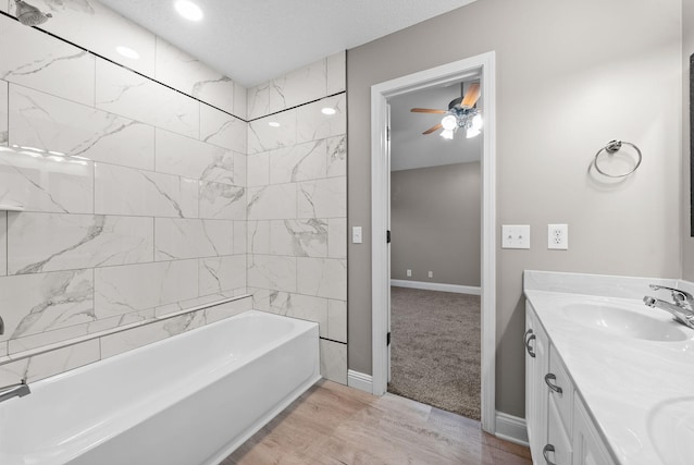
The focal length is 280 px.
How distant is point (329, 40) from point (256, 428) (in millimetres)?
2649

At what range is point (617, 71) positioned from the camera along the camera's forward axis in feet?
4.48

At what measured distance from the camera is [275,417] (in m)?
1.81

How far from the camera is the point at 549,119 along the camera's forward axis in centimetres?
150

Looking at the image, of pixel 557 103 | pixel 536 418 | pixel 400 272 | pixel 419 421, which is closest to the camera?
pixel 536 418

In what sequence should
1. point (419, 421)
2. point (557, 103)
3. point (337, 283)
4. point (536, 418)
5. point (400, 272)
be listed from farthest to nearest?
point (400, 272), point (337, 283), point (419, 421), point (557, 103), point (536, 418)

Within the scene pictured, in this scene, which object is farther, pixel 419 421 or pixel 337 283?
pixel 337 283

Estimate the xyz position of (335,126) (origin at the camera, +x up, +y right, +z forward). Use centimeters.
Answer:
(83, -9, 218)

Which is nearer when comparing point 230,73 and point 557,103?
point 557,103

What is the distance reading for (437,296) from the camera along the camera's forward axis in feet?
16.3

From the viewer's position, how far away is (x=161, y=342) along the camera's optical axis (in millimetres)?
1916

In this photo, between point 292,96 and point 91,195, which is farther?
point 292,96

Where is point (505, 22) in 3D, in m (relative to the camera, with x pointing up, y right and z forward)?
(1.22, 0.92, 1.61)

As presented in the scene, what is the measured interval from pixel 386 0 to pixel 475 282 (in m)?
4.58

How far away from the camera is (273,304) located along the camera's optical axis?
8.27 ft

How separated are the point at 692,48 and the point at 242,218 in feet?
9.65

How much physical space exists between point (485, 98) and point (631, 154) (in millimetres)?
755

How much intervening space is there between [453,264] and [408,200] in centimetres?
155

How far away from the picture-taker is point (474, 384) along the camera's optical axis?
7.04ft

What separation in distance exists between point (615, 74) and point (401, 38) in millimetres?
1235

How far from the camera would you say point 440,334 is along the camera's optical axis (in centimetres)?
321

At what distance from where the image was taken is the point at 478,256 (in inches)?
197

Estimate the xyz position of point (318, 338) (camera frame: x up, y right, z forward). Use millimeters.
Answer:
(-860, -233, 2258)
